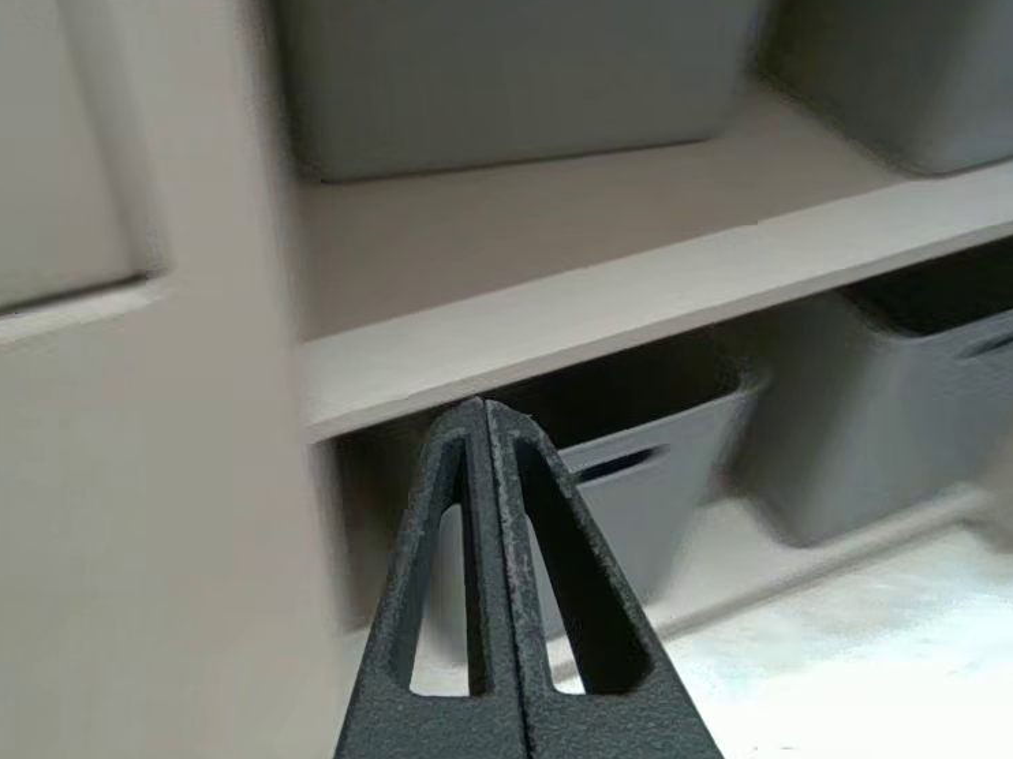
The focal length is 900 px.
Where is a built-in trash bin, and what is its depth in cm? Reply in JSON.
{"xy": [459, 63], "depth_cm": 59.3}
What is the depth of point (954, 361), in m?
0.739
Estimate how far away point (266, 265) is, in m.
0.392
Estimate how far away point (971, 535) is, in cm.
98.8
